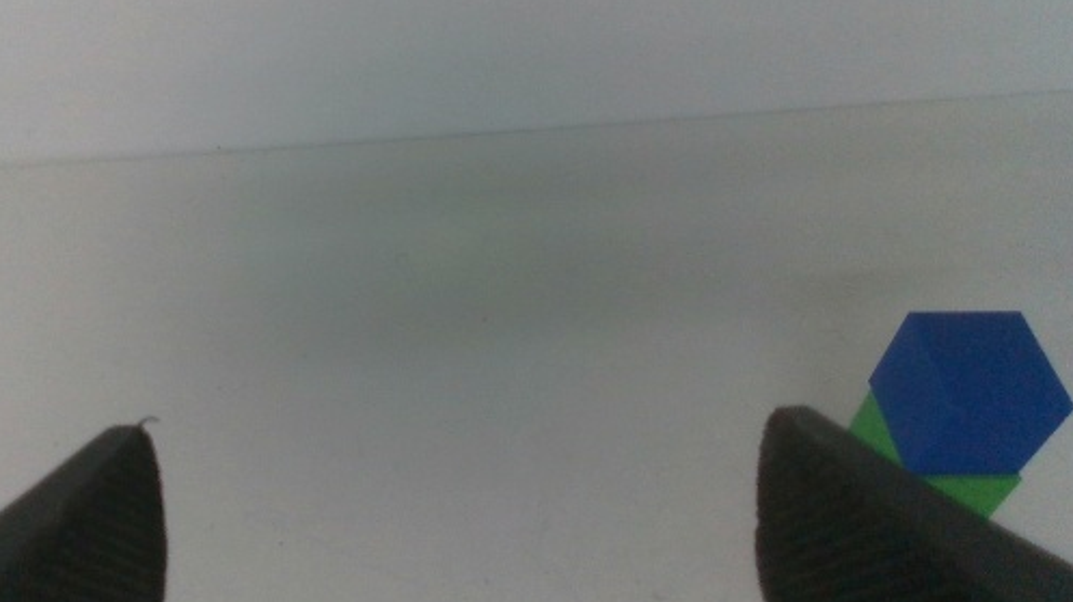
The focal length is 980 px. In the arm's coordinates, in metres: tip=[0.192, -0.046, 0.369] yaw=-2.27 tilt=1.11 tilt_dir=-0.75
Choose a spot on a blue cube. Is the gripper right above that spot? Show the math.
Blue cube: pixel (968, 387)
Spot straight below the gripper: below the image
Gap right in the image ≈ 0.228 m
Gap up in the image ≈ 0.159 m
Image right, in the arm's axes = (cos(yaw), sin(yaw)) = (cos(-2.27), sin(-2.27)) = (-0.644, -0.765)
Image up, in the arm's axes = (-sin(yaw), cos(yaw)) = (0.765, -0.644)
Move = gap right × image right + gap up × image up = 0.228 × (-0.644, -0.765) + 0.159 × (0.765, -0.644) = (-0.025, -0.277) m
Goal = tip + move = (0.192, -0.046) + (-0.025, -0.277) = (0.167, -0.323) m
Length of the move = √((-0.025)² + (-0.277)²) = 0.278 m
Lined up (within 0.02 m)? 0.278 ≥ 0.02, so no
